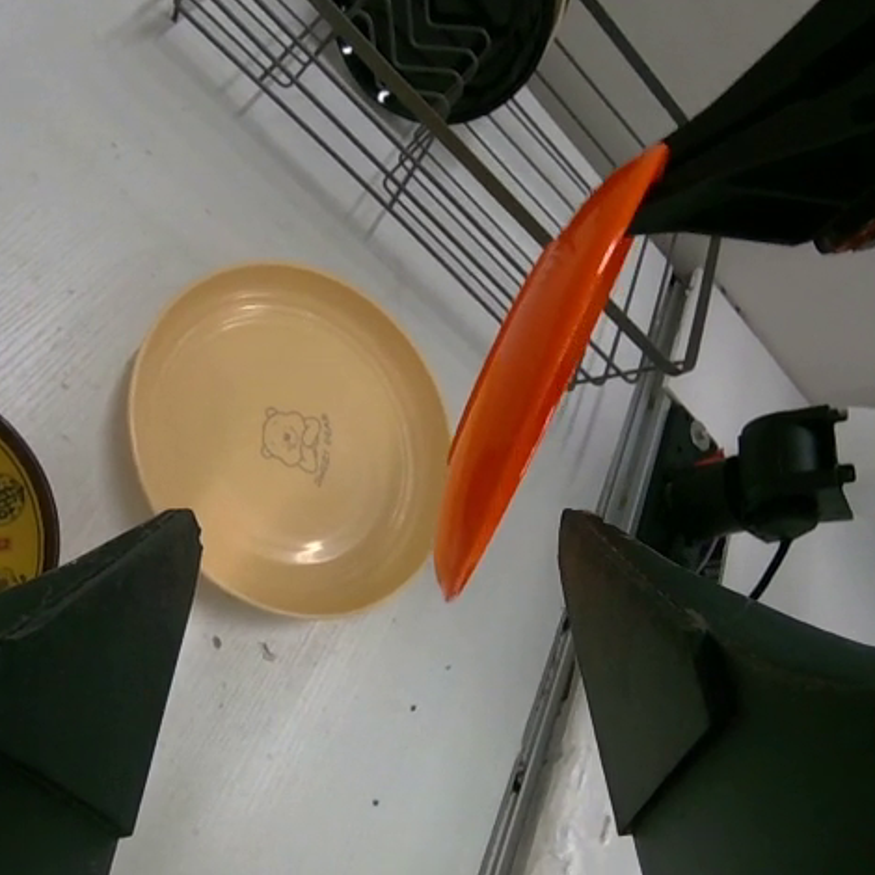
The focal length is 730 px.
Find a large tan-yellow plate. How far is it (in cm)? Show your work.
Pixel: (287, 412)
Edges: (182, 297), (405, 581)
Size in pixels = √((405 − 182)² + (581 − 297)²) = 361 px
Physical size ≈ 19.5 cm
Distance = focal length × physical size / size in pixels = 730 × 19.5 / 361 = 39.4 cm
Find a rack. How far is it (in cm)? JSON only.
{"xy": [430, 175], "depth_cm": 51.4}
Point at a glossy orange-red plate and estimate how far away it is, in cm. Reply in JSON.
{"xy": [535, 356], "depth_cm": 16.7}
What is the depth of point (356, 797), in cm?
38.0
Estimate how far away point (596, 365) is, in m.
0.615
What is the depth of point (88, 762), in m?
0.099
